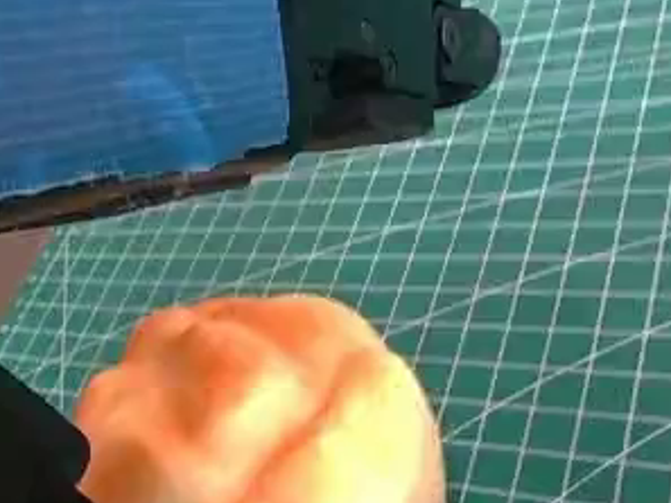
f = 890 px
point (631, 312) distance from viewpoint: 187 mm
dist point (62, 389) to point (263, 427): 112 mm
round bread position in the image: (285, 463)
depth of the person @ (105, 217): can't see any person
